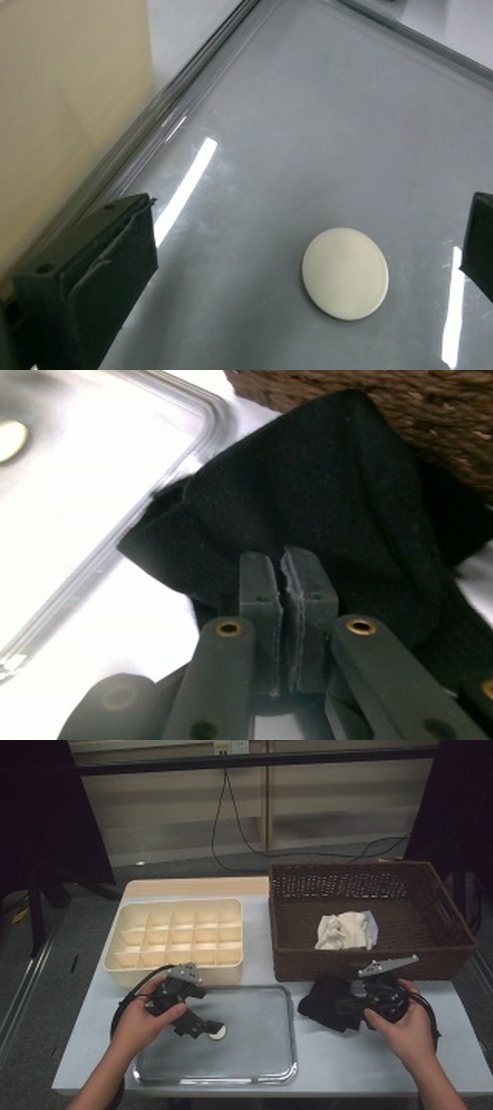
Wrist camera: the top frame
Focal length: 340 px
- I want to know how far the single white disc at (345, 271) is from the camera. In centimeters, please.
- That's 12.9cm.
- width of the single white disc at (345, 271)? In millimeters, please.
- That'd be about 35mm.
